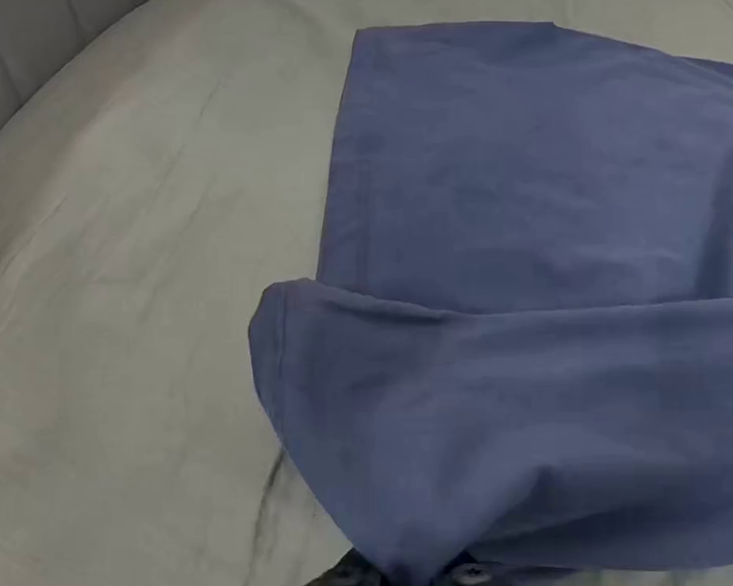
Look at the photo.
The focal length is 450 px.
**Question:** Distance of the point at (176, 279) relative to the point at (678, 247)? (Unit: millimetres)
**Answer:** The distance separating the point at (678, 247) and the point at (176, 279) is roughly 228 millimetres.

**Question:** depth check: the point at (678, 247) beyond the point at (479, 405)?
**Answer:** yes

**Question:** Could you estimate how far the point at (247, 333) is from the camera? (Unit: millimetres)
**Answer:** The point at (247, 333) lies at roughly 172 millimetres from the camera.

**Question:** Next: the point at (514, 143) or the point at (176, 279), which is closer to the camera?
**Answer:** In the comparison between the point at (514, 143) and the point at (176, 279), the closer to the camera is the point at (176, 279).

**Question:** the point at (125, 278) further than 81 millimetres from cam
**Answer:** yes

